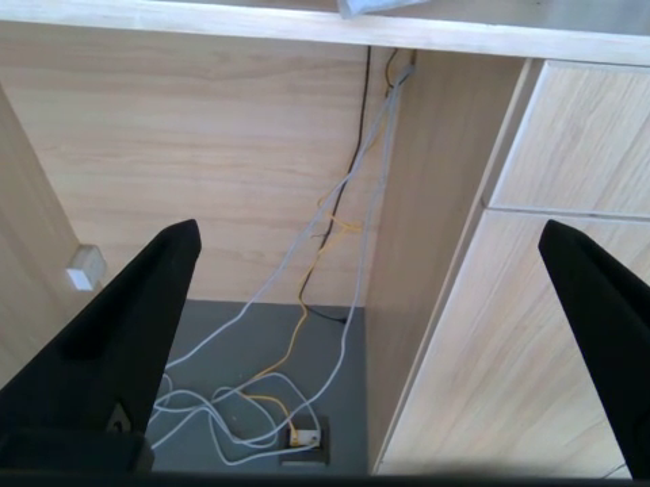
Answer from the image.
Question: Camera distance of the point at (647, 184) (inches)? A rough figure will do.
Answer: Maybe 14 in.

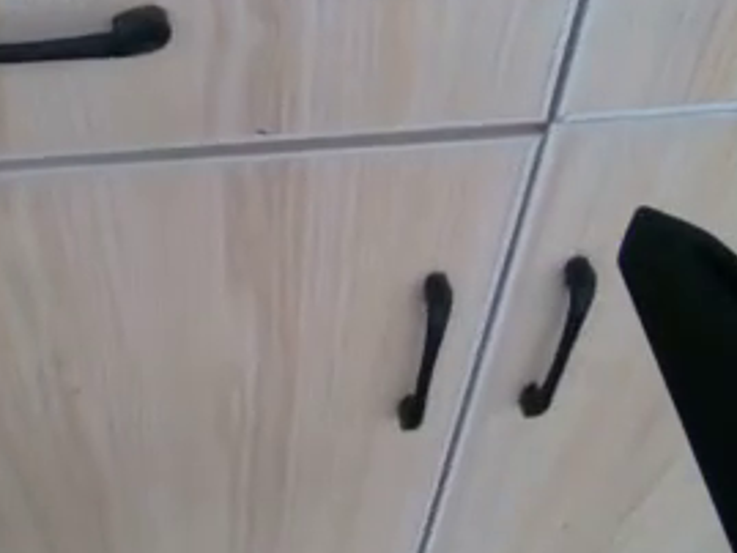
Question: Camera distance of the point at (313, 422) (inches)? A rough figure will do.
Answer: Maybe 25 in.

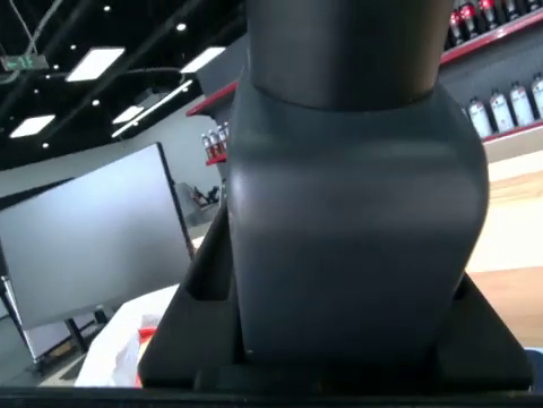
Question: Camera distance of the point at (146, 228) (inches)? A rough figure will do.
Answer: Maybe 29 in.

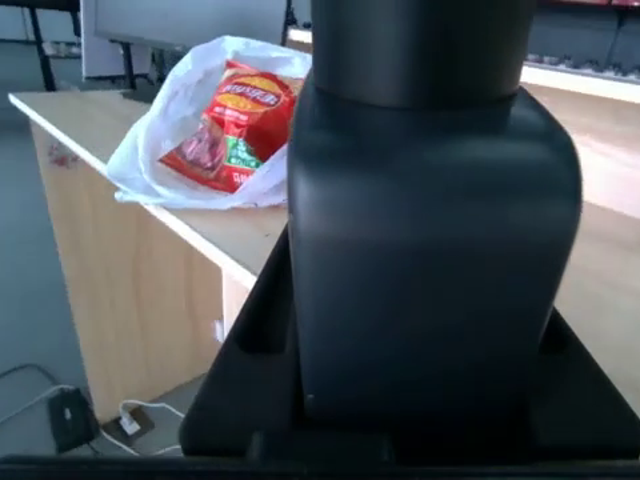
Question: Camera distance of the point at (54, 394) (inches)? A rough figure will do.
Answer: Maybe 59 in.

